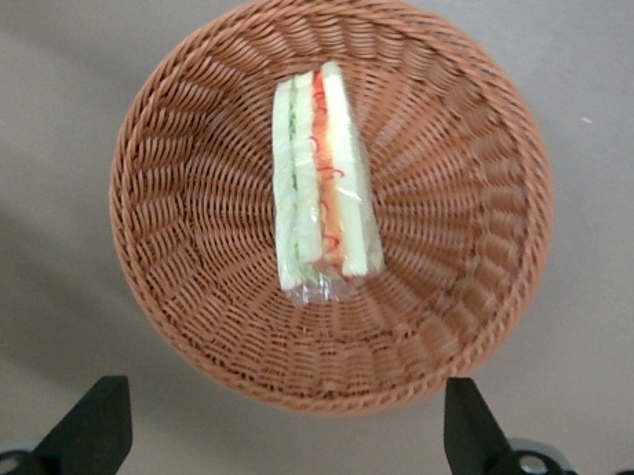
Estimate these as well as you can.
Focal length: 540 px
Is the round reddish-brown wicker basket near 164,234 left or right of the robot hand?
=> Left.
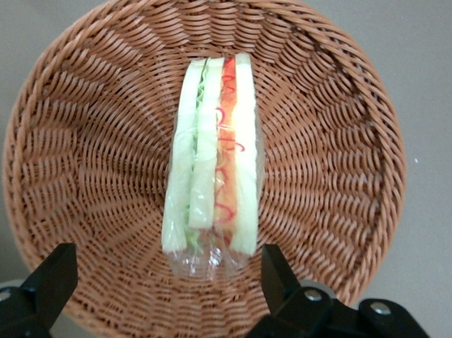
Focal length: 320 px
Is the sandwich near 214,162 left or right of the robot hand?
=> Right.
